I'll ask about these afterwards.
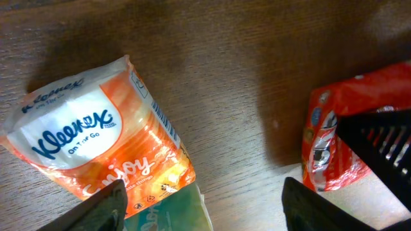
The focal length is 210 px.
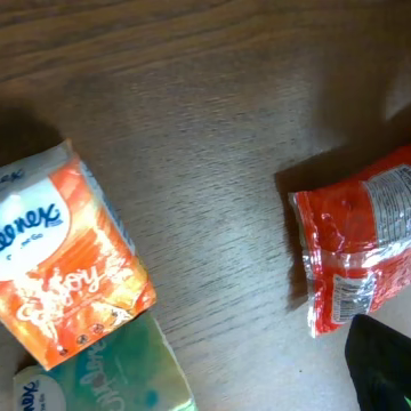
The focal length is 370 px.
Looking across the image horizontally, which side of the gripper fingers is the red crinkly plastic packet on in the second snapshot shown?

Right

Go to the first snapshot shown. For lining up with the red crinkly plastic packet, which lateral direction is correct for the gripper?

Right

